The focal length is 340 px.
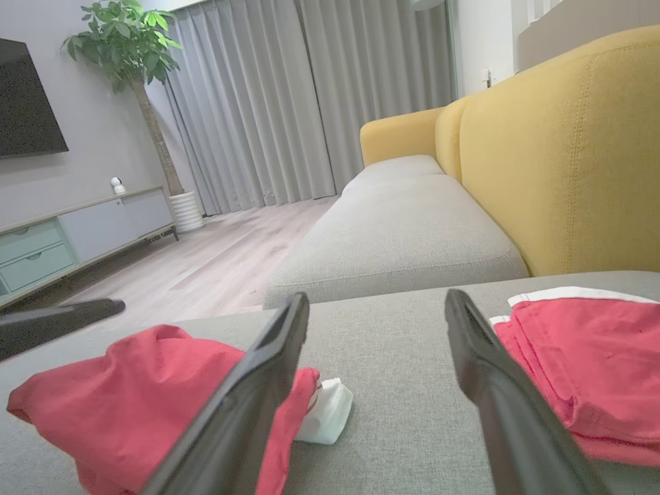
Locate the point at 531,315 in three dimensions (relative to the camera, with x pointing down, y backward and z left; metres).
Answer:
(0.059, -0.274, -0.176)

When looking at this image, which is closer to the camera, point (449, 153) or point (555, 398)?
point (555, 398)

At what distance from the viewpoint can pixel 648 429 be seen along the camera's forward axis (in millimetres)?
165

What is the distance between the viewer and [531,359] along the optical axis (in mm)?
233

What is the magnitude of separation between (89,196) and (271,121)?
6.114 feet

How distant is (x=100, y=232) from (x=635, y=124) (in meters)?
2.867

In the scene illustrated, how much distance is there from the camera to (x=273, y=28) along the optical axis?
3544mm

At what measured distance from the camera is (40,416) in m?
0.213

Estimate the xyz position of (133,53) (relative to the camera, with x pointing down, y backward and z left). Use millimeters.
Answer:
(-1624, -3135, 1641)

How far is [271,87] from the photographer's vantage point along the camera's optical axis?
12.300 feet

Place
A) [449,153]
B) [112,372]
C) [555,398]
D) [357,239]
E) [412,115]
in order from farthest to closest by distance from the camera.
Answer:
[412,115]
[449,153]
[357,239]
[112,372]
[555,398]

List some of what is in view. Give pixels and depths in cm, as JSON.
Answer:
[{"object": "crumpled garment", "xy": [139, 392], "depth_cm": 23.8}, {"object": "yellow backrest", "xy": [619, 151], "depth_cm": 45.2}]

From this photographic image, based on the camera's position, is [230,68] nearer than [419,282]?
No

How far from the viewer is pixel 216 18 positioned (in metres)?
3.612

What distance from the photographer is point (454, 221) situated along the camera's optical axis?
800mm

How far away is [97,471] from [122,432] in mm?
24

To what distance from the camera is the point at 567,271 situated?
0.539 meters

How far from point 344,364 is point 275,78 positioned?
389.4 centimetres
